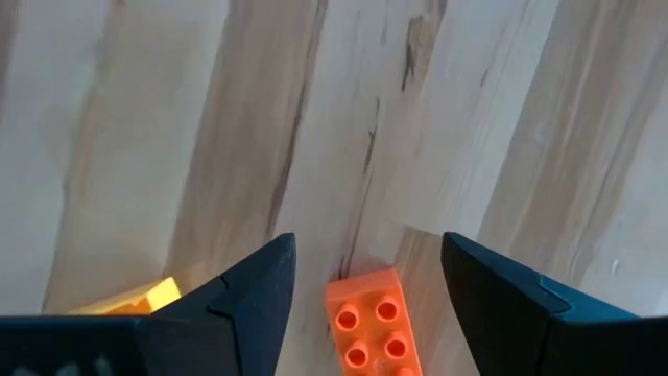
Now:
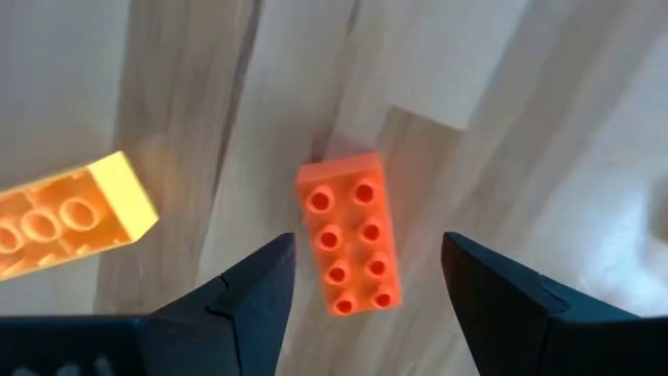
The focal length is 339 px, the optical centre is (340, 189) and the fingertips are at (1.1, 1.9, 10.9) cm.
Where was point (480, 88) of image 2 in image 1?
[482, 206]
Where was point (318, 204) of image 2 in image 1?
[346, 322]
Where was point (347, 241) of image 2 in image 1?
[374, 359]
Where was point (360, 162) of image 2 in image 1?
[382, 278]
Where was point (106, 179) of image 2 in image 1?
[157, 301]
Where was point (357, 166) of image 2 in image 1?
[379, 282]
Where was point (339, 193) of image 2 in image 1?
[364, 311]
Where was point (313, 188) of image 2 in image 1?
[341, 306]
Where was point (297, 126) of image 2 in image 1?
[325, 247]
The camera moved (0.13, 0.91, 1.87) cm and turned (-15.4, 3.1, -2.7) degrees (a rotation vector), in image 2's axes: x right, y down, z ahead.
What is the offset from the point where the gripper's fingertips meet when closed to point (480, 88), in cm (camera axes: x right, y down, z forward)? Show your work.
In image 1: (482, 206)
Lens distortion: small
Corrected for the turn = (482, 206) rotated by (15.4, -3.1, 2.7) degrees = (465, 121)
Shift in y = 121 - 88 = 33 px
Pixels from centre = 121 - 189 = -68 px
Depth = (focal length * move down - pixels from centre * move ahead) / shift = (339 * 0.91 - (-68) * 1.87) / 33 = (308.49 - (-127.16)) / 33 = 435.65 / 33 = 13.2 cm
Right of the camera = (x - centre x) * depth / focal length = (480 - 340) * 13.2 / 339 = 5.5 cm
Down from the camera = (y - centre y) * depth / focal length = (88 - 189) * 13.2 / 339 = -3.9 cm
From the fingertips = (right, down, depth) - fingertips = (5.5, -3.9, 13.2) - (1.1, 1.9, 10.9) = (4.4, -5.8, 2.3) cm
Is that point where the fingertips would close? no
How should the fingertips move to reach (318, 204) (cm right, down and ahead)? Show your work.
In image 1: (346, 322)
Lens distortion: small
Corrected for the turn = (346, 322) rotated by (15.4, -3.1, 2.7) degrees = (324, 225)
Shift in y = 225 - 204 = 21 px
Pixels from centre = 225 - 189 = 36 px
Depth = (focal length * move down - pixels from centre * move ahead) / shift = (339 * 0.91 - 36 * 1.87) / 21 = (308.49 - 67.32) / 21 = 241.17 / 21 = 11.5 cm
Right of the camera = (x - centre x) * depth / focal length = (318 - 340) * 11.5 / 339 = -0.7 cm
Down from the camera = (y - centre y) * depth / focal length = (204 - 189) * 11.5 / 339 = 0.5 cm
From the fingertips = (right, down, depth) - fingertips = (-0.7, 0.5, 11.5) - (1.1, 1.9, 10.9) = (-1.8, -1.4, 0.6) cm
Is that point where the fingertips would close? maybe
